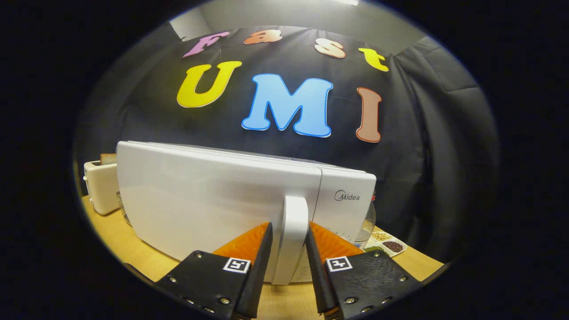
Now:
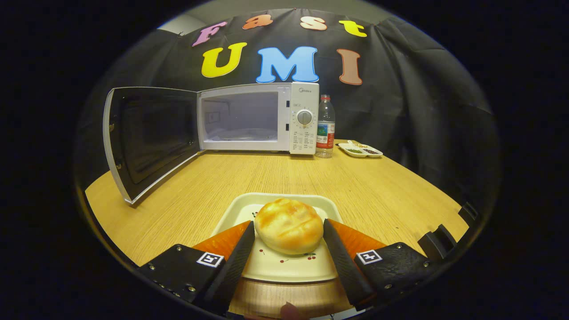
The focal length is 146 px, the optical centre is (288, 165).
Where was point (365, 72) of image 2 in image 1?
[384, 123]
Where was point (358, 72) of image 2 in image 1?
[378, 123]
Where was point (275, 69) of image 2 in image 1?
[272, 110]
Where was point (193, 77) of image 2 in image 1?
[166, 101]
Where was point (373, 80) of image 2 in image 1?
[392, 134]
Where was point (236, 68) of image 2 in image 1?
[219, 99]
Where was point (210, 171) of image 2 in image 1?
out of view
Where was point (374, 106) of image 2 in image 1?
[392, 171]
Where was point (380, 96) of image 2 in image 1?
[399, 158]
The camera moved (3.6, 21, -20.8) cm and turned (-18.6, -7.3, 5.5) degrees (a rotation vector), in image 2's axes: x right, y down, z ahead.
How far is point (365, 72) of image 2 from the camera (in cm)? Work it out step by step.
Match in image 1: (384, 123)
Lens distortion: too large to triangulate
Depth ≈ 58.2 cm
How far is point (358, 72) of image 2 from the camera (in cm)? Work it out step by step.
Match in image 1: (378, 123)
Lens distortion: too large to triangulate
Depth ≈ 58.9 cm
